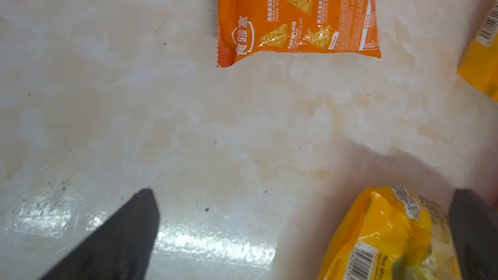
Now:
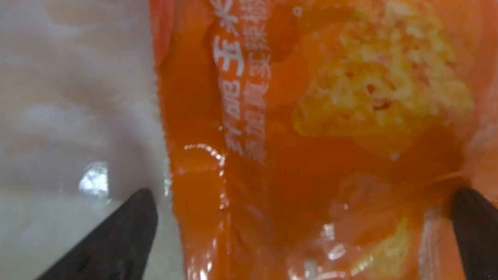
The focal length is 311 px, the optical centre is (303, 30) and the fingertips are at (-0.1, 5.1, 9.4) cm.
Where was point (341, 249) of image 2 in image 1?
out of view
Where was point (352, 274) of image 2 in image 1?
[286, 3]
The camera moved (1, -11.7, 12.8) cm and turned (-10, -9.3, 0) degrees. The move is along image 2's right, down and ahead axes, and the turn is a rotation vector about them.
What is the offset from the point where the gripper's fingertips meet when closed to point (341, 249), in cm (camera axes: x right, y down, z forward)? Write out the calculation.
Match in image 1: out of view, so can't triangulate
Depth by eye ≈ 8.0 cm
Right of the camera ≈ 1.0 cm
Down from the camera ≈ 5.3 cm
From the fingertips = (right, down, depth) − fingertips = (1.0, 5.3, 8.0) − (-0.1, 5.1, 9.4) = (1.1, 0.2, -1.4) cm
If I closed now, would that point be between the fingertips? yes
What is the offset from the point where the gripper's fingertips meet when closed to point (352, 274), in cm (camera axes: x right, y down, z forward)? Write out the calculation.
Match in image 1: (286, 3)
Lens distortion: small
Without the rotation = (286, 3) rotated by (10, 9.3, 0) degrees = (337, -53)
Shift in y = -53 − 274 = -327 px
Pixels from centre = -53 − 30 = -83 px
Depth = (focal length × move down − pixels from centre × move ahead) / shift = (311 × (-11.7) − (-83) × 12.8) / (-327) = (-3638.7 − (-1062.4)) / (-327) = -2576.3 / (-327) = 7.9 cm
Right of the camera ≈ 1.3 cm
Down from the camera ≈ 5.8 cm
From the fingertips = (right, down, depth) − fingertips = (1.3, 5.8, 7.9) − (-0.1, 5.1, 9.4) = (1.4, 0.7, -1.5) cm
If I closed now, would that point be between the fingertips? yes
